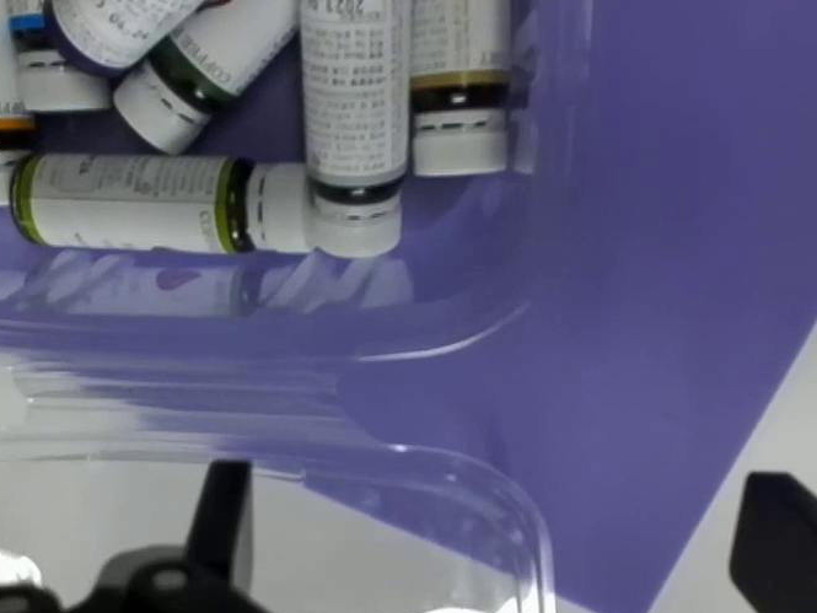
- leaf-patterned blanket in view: no
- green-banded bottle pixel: (x=128, y=202)
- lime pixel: can't see any lime
